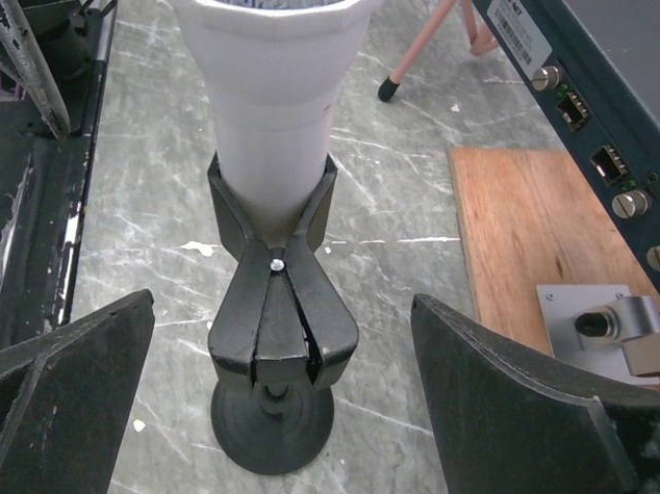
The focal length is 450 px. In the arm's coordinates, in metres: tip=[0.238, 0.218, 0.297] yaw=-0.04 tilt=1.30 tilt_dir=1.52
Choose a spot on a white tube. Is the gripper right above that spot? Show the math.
White tube: pixel (274, 56)
Going straight down, the gripper lands at: (279, 304)
Error right in the image ≈ -0.003 m
Error up in the image ≈ 0.026 m
Image right, in the arm's axes = (cos(yaw), sin(yaw)) = (cos(-0.04), sin(-0.04)) = (0.999, -0.040)
Image up, in the arm's axes = (-sin(yaw), cos(yaw)) = (0.040, 0.999)
Move = error right × image right + error up × image up = -0.003 × (0.999, -0.040) + 0.026 × (0.040, 0.999) = (-0.002, 0.026) m
New position = tip + move = (0.238, 0.218) + (-0.002, 0.026) = (0.236, 0.244) m
Distance to move = √((-0.002)² + 0.026²) = 0.026 m
Lined up (within 0.02 m)? 0.026 ≥ 0.02, so no
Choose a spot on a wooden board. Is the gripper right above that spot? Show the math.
Wooden board: pixel (540, 234)
Going straight down, the gripper lands at: (279, 304)
Error right in the image ≈ 0.285 m
Error up in the image ≈ 0.171 m
Image right, in the arm's axes = (cos(yaw), sin(yaw)) = (cos(-0.04), sin(-0.04)) = (0.999, -0.040)
Image up, in the arm's axes = (-sin(yaw), cos(yaw)) = (0.040, 0.999)
Move = error right × image right + error up × image up = 0.285 × (0.999, -0.040) + 0.171 × (0.040, 0.999) = (0.292, 0.159) m
New position = tip + move = (0.238, 0.218) + (0.292, 0.159) = (0.530, 0.377) m
Distance to move = √(0.292² + 0.159²) = 0.332 m
Lined up (within 0.02 m)? 0.332 ≥ 0.02, so no
